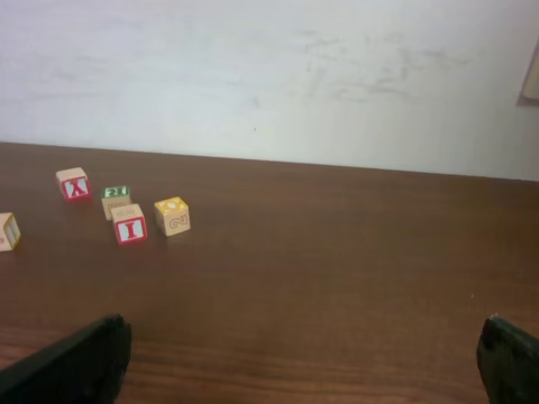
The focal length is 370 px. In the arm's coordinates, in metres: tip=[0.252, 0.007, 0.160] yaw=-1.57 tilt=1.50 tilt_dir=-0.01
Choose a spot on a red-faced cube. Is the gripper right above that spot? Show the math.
Red-faced cube: at (129, 220)
Where the gripper would land: below the picture
Gap right in the picture ≈ -0.179 m
Gap up in the picture ≈ 0.267 m
Picture right, in the arm's axes = (cos(yaw), sin(yaw)) = (cos(-1.57), sin(-1.57)) = (0.001, -1.000)
Picture up, in the arm's axes = (-sin(yaw), cos(yaw)) = (1.000, 0.001)
Move = gap right × picture right + gap up × picture up = -0.179 × (0.001, -1.000) + 0.267 × (1.000, 0.001) = (0.267, 0.179) m
Target = tip + move = (0.252, 0.007) + (0.267, 0.179) = (0.519, 0.186) m
Distance to move = √(0.267² + 0.179²) = 0.321 m
Lined up (within 0.02 m)? 0.321 ≥ 0.02, so no
